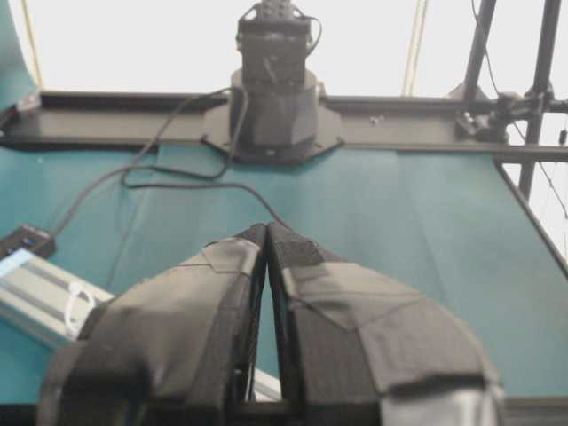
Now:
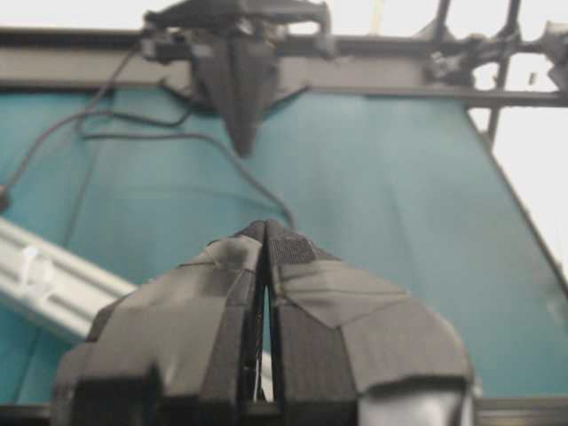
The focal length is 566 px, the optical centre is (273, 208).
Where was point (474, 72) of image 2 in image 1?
[506, 129]
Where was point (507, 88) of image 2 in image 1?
[538, 144]
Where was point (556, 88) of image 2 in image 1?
out of view
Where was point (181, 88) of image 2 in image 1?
[221, 143]
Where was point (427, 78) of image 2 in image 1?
[459, 135]
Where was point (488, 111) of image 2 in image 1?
[520, 166]
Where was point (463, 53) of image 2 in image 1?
[494, 111]
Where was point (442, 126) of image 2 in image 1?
[475, 179]
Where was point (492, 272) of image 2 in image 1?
[531, 319]
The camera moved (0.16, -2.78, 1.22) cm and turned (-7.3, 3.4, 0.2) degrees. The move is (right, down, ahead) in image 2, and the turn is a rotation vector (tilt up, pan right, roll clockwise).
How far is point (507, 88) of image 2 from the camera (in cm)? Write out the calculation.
Same point in image 1: (538, 144)
Lens distortion: small
Corrected for the turn = (538, 144) rotated by (7.3, -3.4, -0.2) degrees = (503, 71)
Disparity in y = 71 - 88 = -17 px
Pixels from centre = 71 - 208 = -137 px
Depth = (focal length * move down - pixels from centre * move ahead) / disparity = (566 * (-2.78) - (-137) * 1.22) / (-17) = (-1573.48 - (-167.14)) / (-17) = -1406.34 / (-17) = 82.7 cm
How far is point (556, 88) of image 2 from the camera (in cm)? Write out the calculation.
Same point in image 1: out of view, so can't triangulate
Depth: about 82.8 cm
